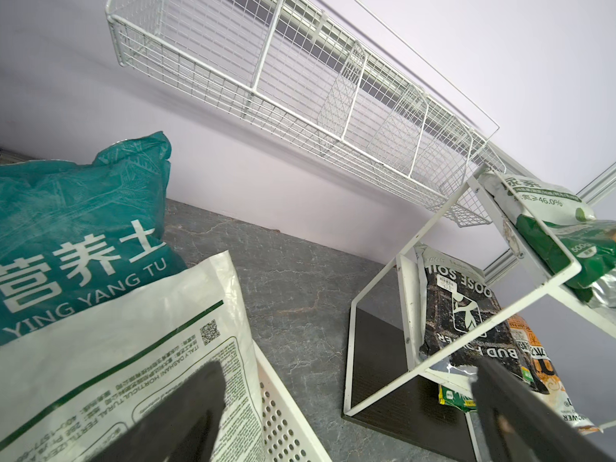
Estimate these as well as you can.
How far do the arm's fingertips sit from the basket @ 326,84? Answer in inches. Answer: 17.6 in
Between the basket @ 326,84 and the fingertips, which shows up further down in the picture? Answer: the fingertips
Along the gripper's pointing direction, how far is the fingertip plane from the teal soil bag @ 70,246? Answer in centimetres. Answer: 8.7 cm
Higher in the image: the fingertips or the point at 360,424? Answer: the fingertips
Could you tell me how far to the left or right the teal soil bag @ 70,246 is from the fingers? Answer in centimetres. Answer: left: 18.5 cm
